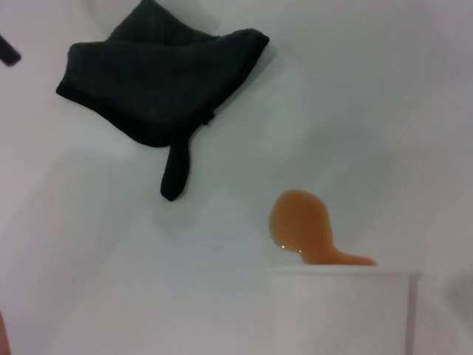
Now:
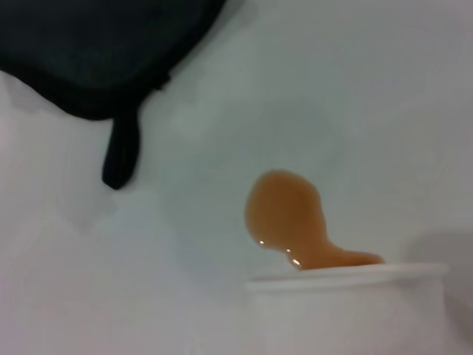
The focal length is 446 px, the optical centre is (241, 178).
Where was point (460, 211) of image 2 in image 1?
[437, 227]
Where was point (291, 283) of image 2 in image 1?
[303, 277]
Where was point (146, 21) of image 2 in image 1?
[198, 73]
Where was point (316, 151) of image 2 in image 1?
[326, 176]
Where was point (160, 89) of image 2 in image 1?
[207, 124]
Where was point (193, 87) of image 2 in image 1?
[232, 124]
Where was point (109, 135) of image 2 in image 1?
[166, 159]
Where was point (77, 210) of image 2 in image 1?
[141, 215]
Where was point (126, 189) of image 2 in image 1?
[178, 201]
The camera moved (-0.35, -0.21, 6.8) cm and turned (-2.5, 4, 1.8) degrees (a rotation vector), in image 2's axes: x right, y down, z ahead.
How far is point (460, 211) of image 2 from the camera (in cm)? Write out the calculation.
Same point in image 1: (437, 227)
Lens distortion: small
With the camera's turn undone = (437, 227) rotated by (2.5, -4, -1.8) degrees = (401, 201)
Parallax in x = 401 - 460 = -59 px
Pixels from centre = 401 - 241 = 160 px
Depth = (focal length * move right - pixels from centre * move ahead) / parallax = (446 * (-0.35) - 160 * 6.8) / (-59) = (-156.1 - 1088) / (-59) = -1244.1 / (-59) = 21.1 cm
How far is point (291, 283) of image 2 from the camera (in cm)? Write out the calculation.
Same point in image 1: (303, 277)
Lens distortion: small
With the camera's turn undone = (303, 277) rotated by (2.5, -4, -1.8) degrees = (274, 255)
Parallax in y = 255 - 283 = -28 px
Pixels from centre = 255 - 178 = 77 px
Depth = (focal length * move down - pixels from centre * move ahead) / parallax = (446 * (-0.21) - 77 * 6.8) / (-28) = (-93.66 - 523.6) / (-28) = -617.26 / (-28) = 22.0 cm
